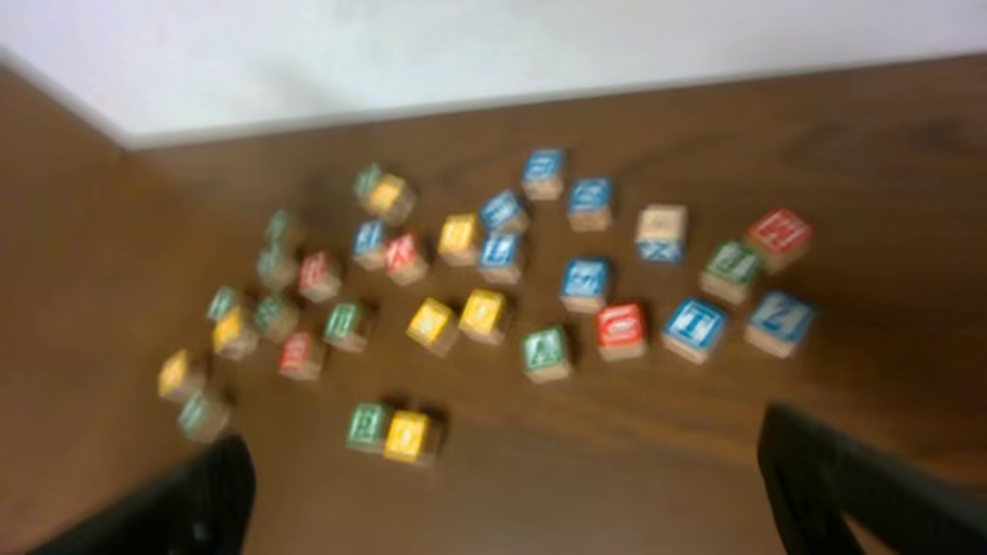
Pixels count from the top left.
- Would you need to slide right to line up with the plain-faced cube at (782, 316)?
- Yes
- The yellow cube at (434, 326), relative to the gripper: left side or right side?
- Left
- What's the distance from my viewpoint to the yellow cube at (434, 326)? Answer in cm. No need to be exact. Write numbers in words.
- Forty-three centimetres
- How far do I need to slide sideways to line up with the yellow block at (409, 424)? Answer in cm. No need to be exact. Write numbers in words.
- Six centimetres left
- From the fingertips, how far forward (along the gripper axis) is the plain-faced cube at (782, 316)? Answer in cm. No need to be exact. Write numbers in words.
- Twenty-two centimetres
